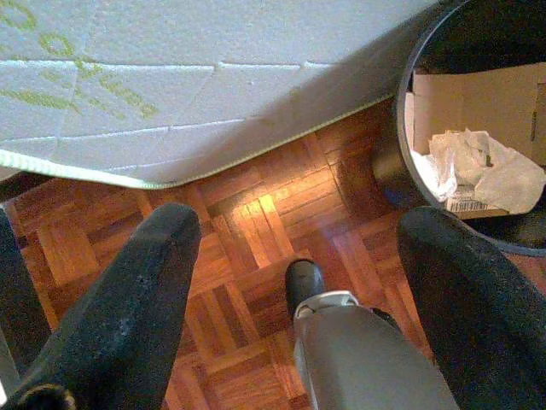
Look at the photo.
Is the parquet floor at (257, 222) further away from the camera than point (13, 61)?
yep
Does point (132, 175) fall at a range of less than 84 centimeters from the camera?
yep
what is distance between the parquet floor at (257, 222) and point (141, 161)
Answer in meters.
about 0.265 meters
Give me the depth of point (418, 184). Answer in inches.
about 14.0 inches
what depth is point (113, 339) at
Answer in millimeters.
about 55 millimeters
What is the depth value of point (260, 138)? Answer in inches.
about 22.0 inches
